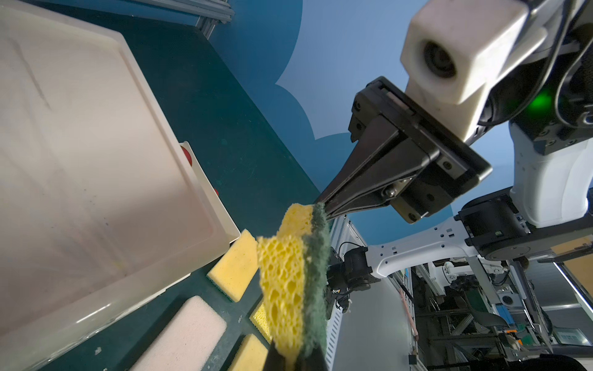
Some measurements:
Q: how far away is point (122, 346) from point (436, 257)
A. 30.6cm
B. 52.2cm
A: B
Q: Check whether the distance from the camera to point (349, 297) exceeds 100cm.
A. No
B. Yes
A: A
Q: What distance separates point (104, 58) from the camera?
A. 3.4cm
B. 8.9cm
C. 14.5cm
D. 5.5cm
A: C
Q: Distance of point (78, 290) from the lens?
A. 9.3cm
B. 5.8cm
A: A
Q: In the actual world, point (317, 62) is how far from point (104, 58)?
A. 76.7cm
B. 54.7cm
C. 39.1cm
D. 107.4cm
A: B
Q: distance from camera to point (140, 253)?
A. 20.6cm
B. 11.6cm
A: B
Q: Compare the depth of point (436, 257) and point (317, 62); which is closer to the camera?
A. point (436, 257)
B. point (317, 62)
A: A
